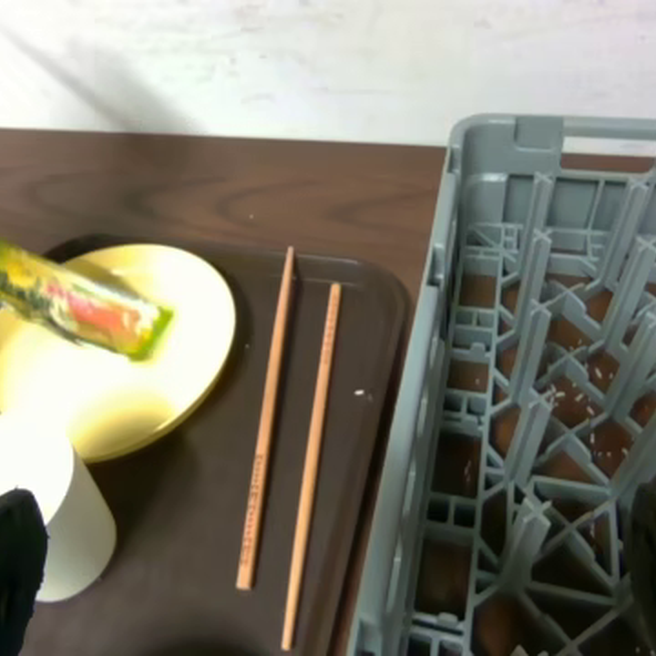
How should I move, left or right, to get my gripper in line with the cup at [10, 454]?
Left.

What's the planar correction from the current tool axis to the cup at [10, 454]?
Left by 153 millimeters, down by 105 millimeters.

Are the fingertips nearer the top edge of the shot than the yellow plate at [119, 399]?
No.

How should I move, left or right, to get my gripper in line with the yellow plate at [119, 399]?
Left.

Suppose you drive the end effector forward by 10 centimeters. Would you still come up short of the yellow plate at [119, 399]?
Yes.

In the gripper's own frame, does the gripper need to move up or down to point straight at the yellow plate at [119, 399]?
Down.

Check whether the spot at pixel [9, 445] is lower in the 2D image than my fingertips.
No.

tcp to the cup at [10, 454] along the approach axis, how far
161 millimeters.

